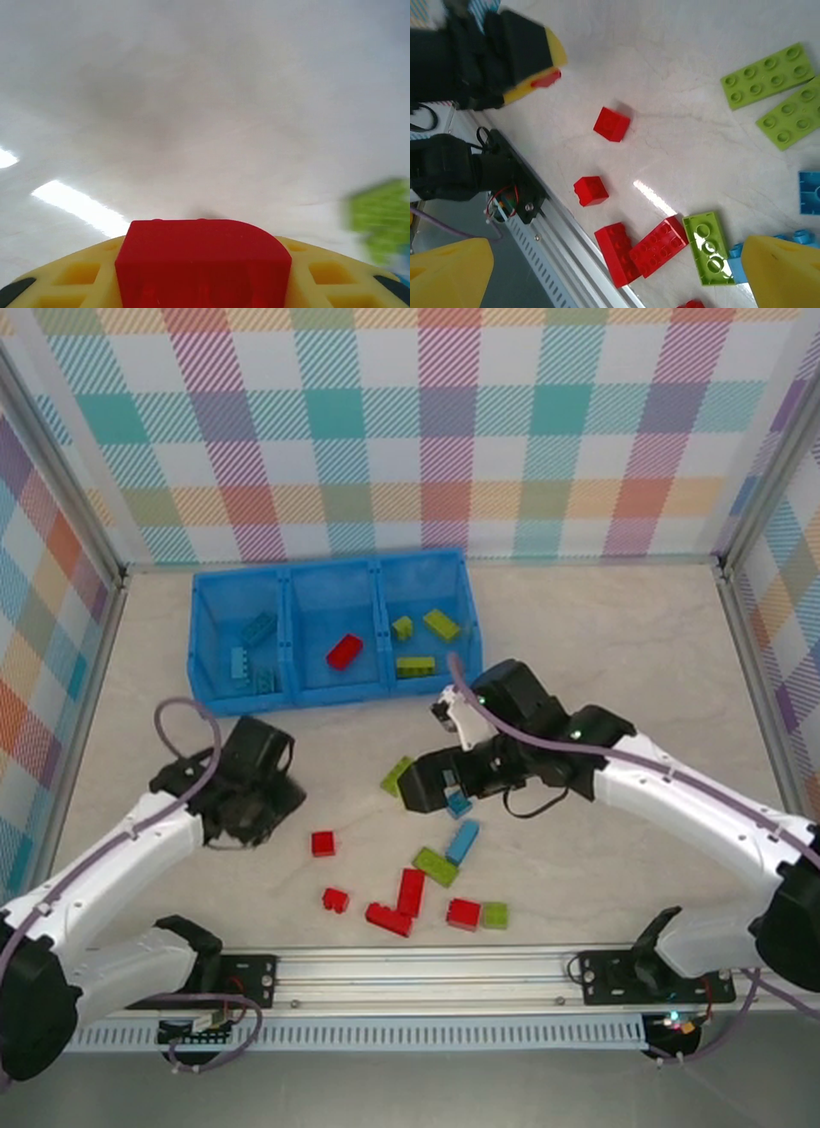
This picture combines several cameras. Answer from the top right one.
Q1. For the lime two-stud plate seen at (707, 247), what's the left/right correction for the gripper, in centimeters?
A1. Right 8.7 cm

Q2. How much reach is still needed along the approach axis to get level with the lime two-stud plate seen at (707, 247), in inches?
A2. Approx. 4.1 in

